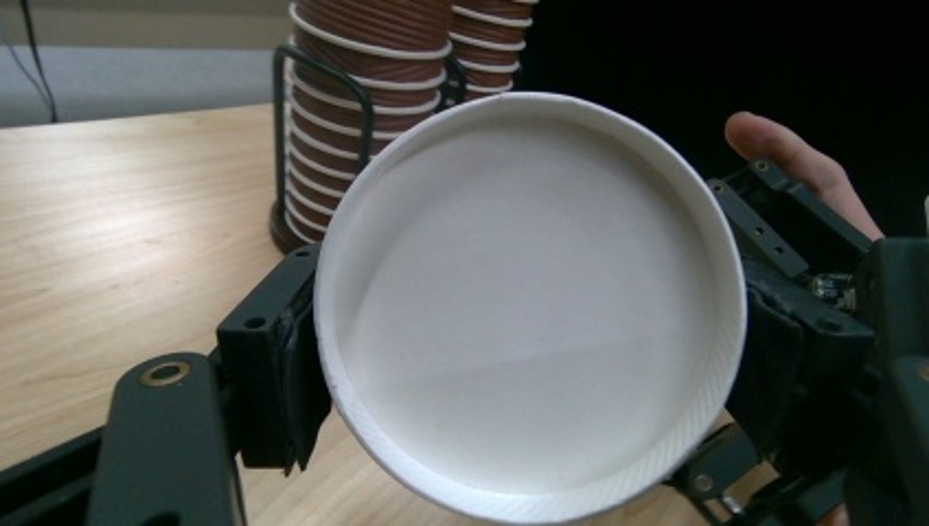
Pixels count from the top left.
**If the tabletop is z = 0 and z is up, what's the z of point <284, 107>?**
92 millimeters

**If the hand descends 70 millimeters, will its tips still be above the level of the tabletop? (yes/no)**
yes

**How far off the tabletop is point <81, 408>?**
0 millimeters

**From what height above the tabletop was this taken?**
208 millimeters

